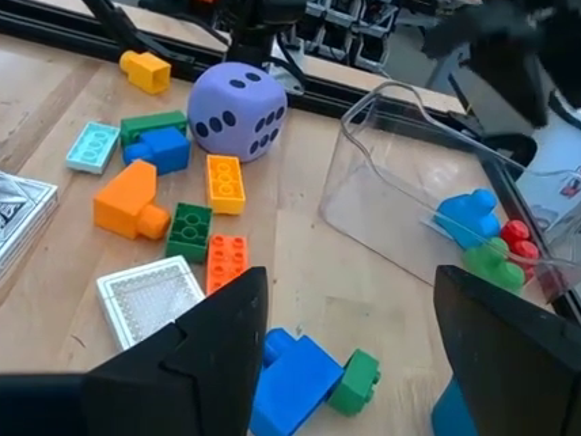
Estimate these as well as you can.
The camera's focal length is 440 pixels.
Looking through the camera, how would the purple die at x=238, y=102 have to move, left/right, up/down and forward/back, to end up at the blue brick at x=162, y=148? I need it in millimeters. Use signs: + is left and up and forward.
70, -48, -17
With the purple die as the fixed target, is the orange building brick at x=226, y=186 moved down or up in the image?
up
For avoiding the orange building brick at x=226, y=186, which lateral direction is correct for the gripper?
right
